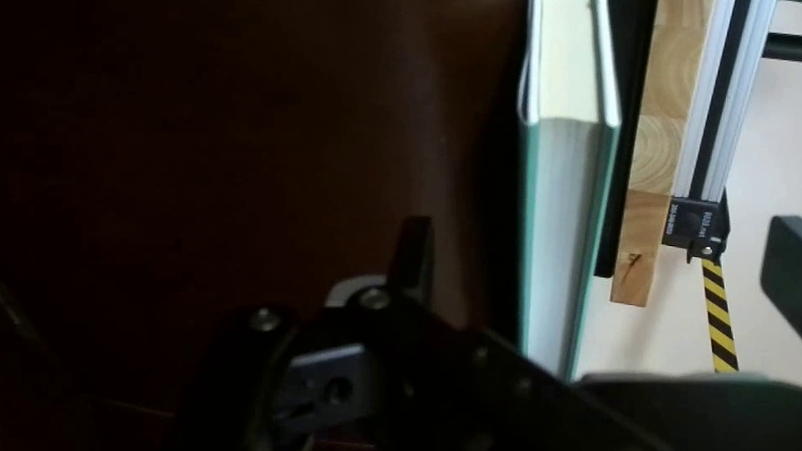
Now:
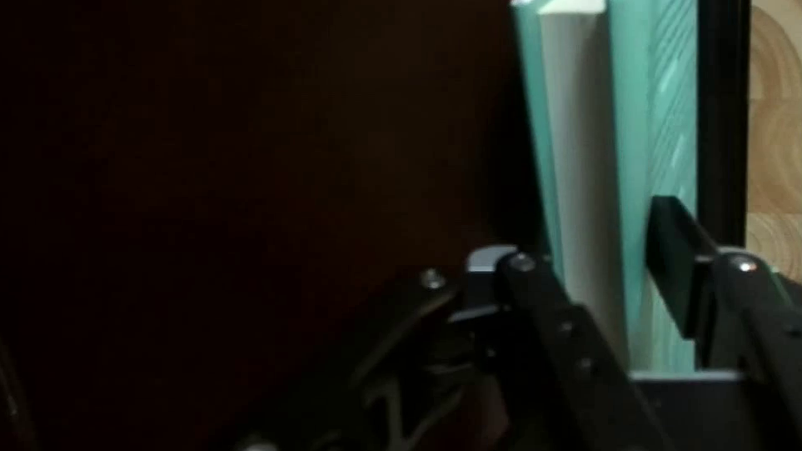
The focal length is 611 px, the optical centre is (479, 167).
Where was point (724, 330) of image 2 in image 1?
on the gripper
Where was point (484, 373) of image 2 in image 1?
on the gripper
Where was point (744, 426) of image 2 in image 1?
on the gripper
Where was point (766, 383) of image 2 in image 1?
on the gripper
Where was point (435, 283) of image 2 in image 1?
on the gripper
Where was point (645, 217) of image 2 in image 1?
moved
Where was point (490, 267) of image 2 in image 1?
on the gripper
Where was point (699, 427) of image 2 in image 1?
on the gripper
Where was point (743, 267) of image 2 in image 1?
on the gripper
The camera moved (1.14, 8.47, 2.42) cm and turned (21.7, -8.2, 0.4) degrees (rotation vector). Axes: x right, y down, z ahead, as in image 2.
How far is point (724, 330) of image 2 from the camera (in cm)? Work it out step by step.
Match in image 1: it moves with the camera, so can't triangulate
Estimated depth ≈ 11.0 cm
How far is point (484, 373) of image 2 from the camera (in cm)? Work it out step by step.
Match in image 1: it moves with the camera, so can't triangulate
Estimated depth ≈ 12.3 cm
